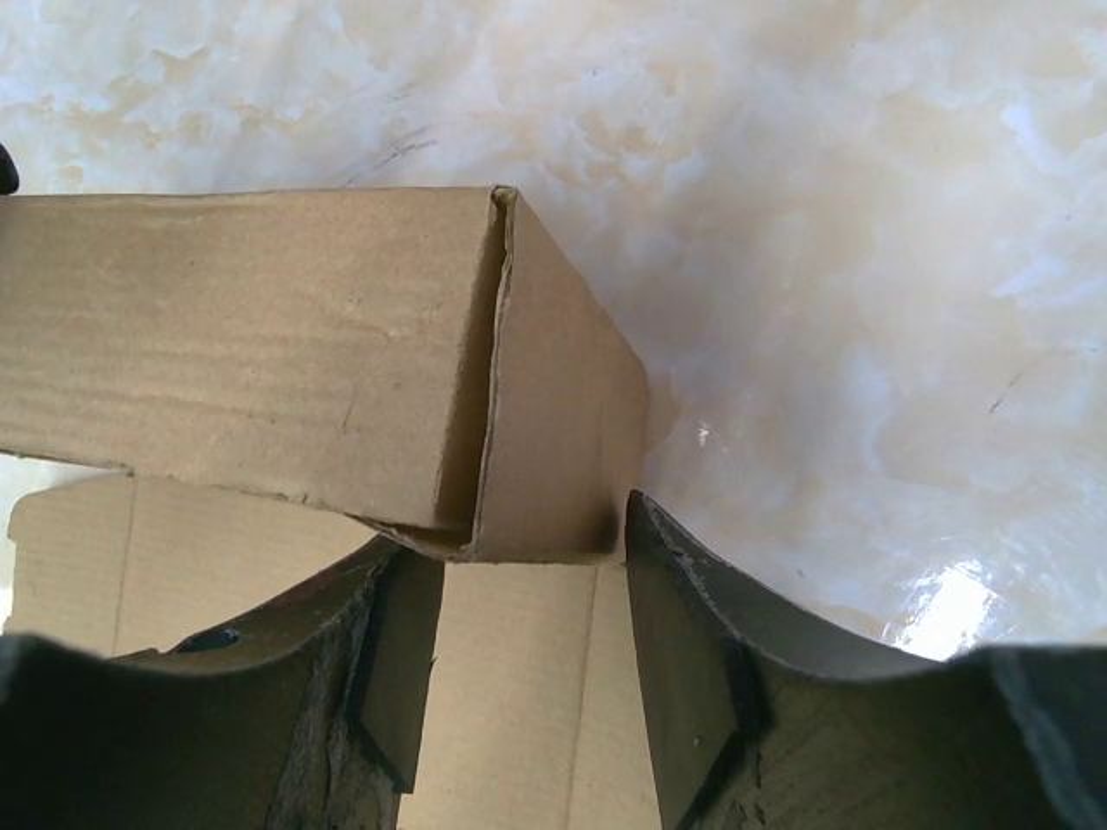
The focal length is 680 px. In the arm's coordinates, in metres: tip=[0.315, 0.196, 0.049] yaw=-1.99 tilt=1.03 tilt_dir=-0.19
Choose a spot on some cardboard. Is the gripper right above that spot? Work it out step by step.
Cardboard: pixel (393, 358)
Where the gripper would land: (536, 512)
Error right in the picture ~ 0.001 m
Error up in the picture ~ 0.023 m
Picture right, in the arm's axes = (cos(yaw), sin(yaw)) = (cos(-1.99), sin(-1.99)) = (-0.407, -0.913)
Picture up, in the arm's axes = (-sin(yaw), cos(yaw)) = (0.913, -0.407)
Move = error right * picture right + error up * picture up = 0.001 * (-0.407, -0.913) + 0.023 * (0.913, -0.407) = (0.021, -0.010) m
Goal = tip + move = (0.315, 0.196) + (0.021, -0.010) = (0.336, 0.186) m
Length of the move = sqrt(0.021**2 + (-0.010)**2) = 0.023 m
Lined up (within 0.02 m)? 0.023 >= 0.02, so no
